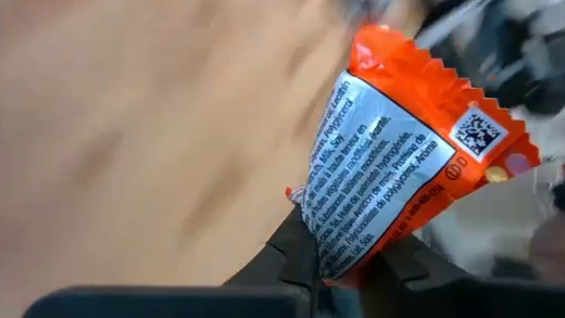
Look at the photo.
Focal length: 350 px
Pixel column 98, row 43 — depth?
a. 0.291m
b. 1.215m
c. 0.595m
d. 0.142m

a

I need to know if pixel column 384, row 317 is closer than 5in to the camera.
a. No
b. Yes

b

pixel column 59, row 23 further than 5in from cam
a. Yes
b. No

a

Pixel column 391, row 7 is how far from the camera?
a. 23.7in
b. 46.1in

a

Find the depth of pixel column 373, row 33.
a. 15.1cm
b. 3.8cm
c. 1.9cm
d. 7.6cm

d

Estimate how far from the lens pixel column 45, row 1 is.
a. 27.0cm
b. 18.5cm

a

